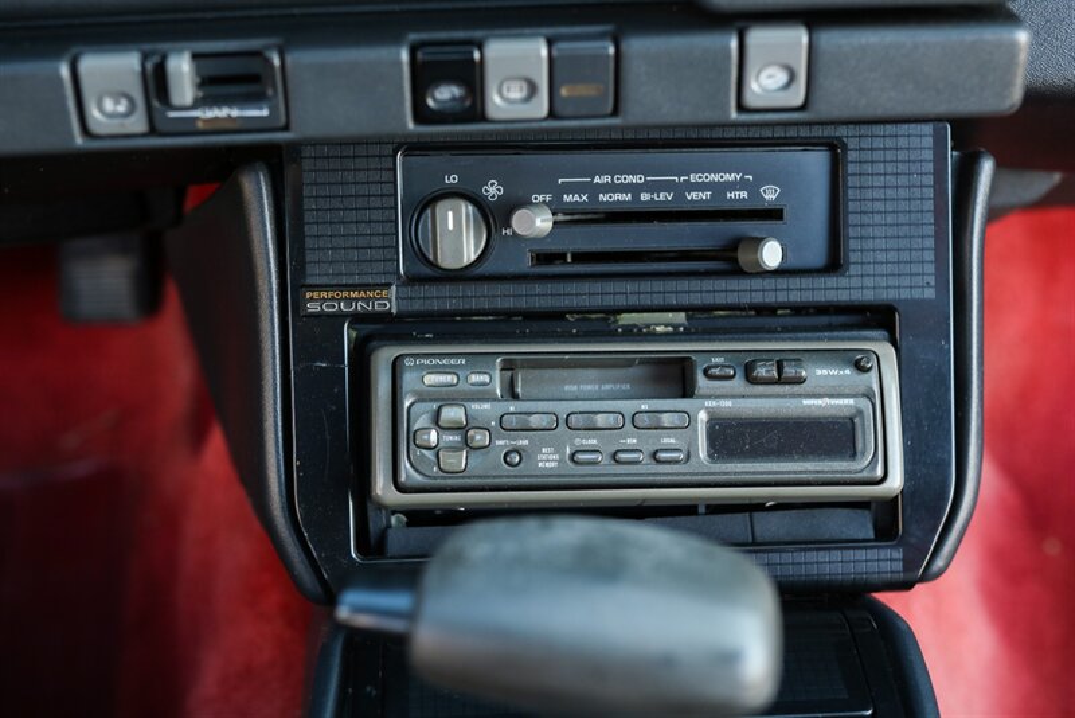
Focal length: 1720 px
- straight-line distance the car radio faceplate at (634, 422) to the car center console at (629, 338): 3.2 centimeters
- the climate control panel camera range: 61.3 centimeters
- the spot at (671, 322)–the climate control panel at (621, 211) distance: 4.4 centimeters
